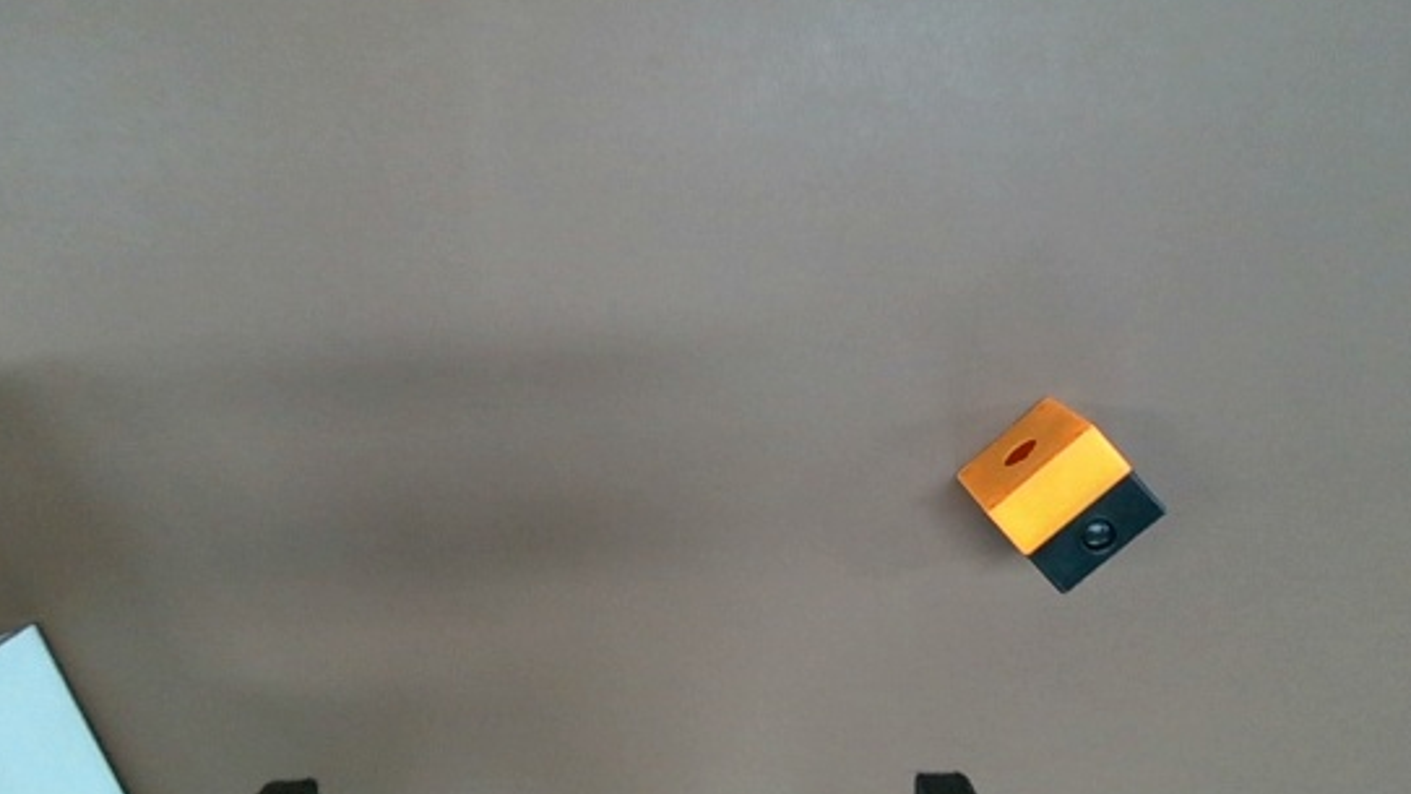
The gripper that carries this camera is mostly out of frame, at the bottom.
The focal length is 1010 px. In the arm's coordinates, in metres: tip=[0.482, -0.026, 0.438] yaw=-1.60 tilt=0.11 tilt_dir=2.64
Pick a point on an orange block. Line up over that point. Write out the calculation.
Orange block: at (1053, 464)
Going straight down, the gripper lands at: (698, 365)
Error right in the picture ~ 0.188 m
Error up in the picture ~ -0.043 m
Picture right, in the arm's axes = (cos(yaw), sin(yaw)) = (cos(-1.60), sin(-1.60)) = (-0.029, -1.000)
Picture up, in the arm's axes = (-sin(yaw), cos(yaw)) = (1.000, -0.029)
Move = error right * picture right + error up * picture up = 0.188 * (-0.029, -1.000) + (-0.043) * (1.000, -0.029) = (-0.048, -0.187) m
Target = tip + move = (0.482, -0.026) + (-0.048, -0.187) = (0.434, -0.213) m
Distance to move = sqrt((-0.048)**2 + (-0.187)**2) = 0.193 m
Lined up before the move (within 0.02 m)? 0.193 >= 0.02, so no
